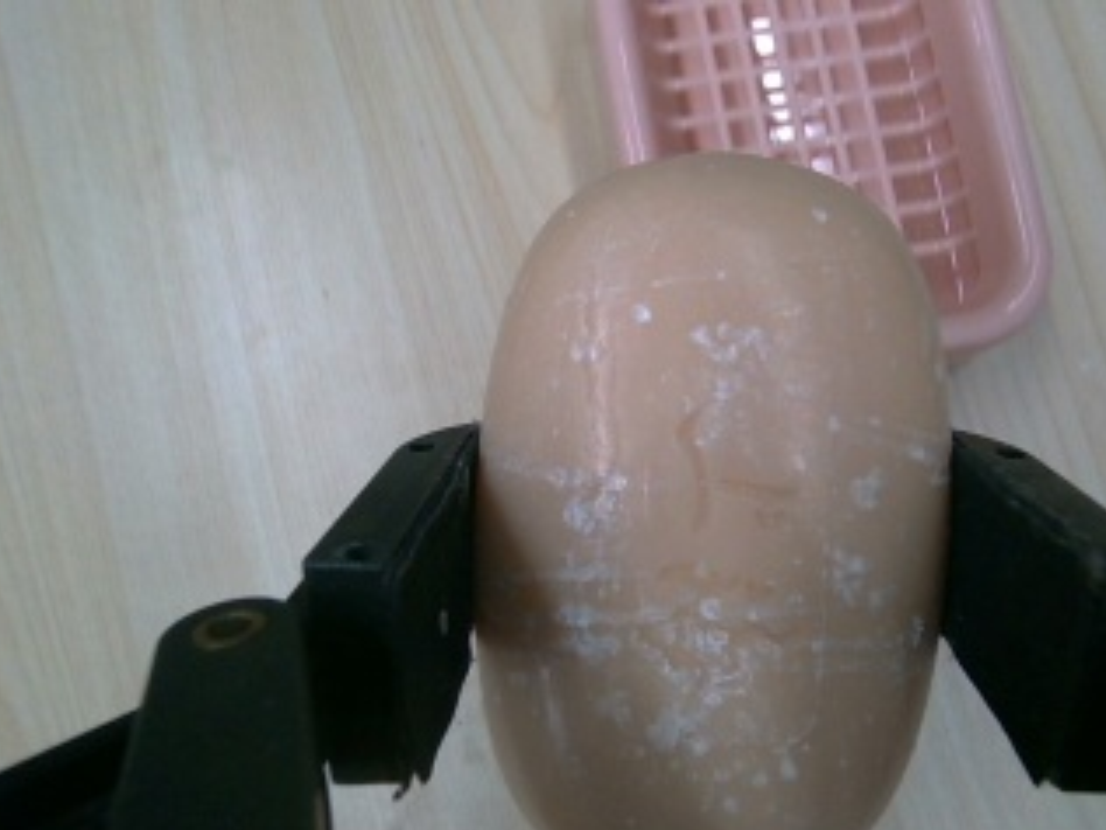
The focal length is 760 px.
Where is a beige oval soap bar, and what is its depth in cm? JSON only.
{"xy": [715, 429], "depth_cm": 7.2}
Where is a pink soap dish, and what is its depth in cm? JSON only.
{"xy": [855, 89], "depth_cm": 17.8}
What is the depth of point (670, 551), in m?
0.071
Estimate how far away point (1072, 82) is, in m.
0.196
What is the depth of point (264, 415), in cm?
18.6
